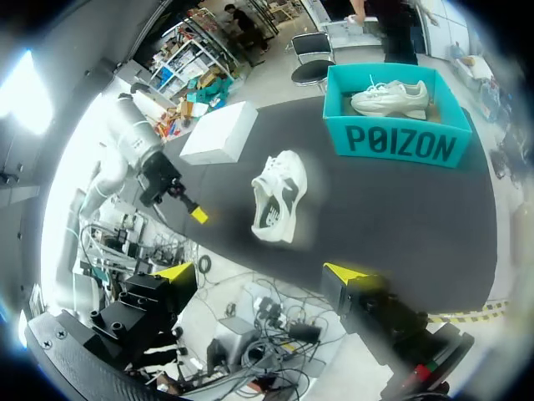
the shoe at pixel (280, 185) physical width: 13.6 cm
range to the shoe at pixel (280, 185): 46.5 cm
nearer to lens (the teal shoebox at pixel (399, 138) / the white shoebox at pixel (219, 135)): The teal shoebox
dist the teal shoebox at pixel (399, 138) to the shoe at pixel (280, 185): 34.0 cm
